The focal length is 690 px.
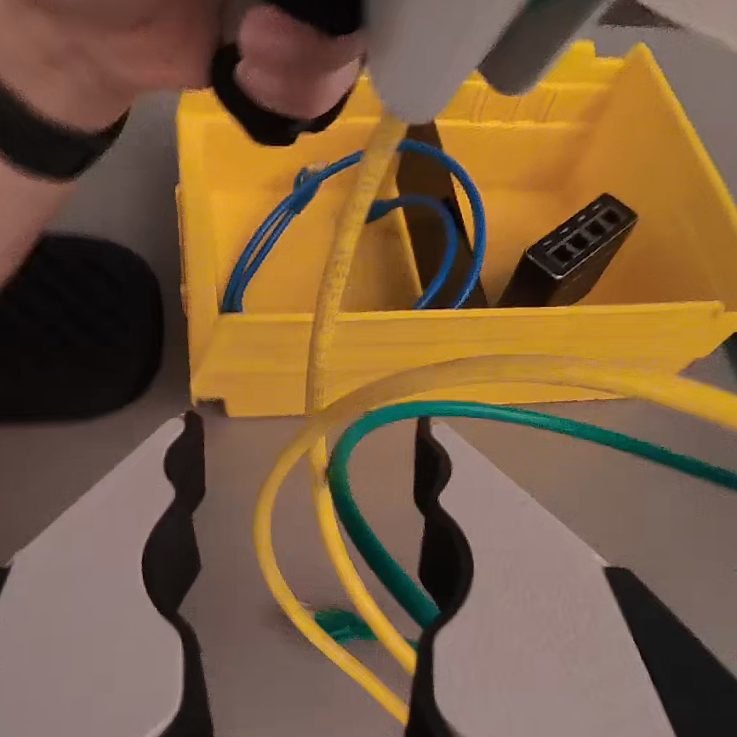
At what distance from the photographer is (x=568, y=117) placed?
508mm

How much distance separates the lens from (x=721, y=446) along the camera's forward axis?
0.43m

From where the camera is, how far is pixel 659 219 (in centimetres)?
45.2

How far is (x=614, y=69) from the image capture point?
491 mm

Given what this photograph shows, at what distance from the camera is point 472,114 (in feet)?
1.61

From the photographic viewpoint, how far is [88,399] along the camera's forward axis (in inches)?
14.27

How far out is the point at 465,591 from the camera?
0.09 meters
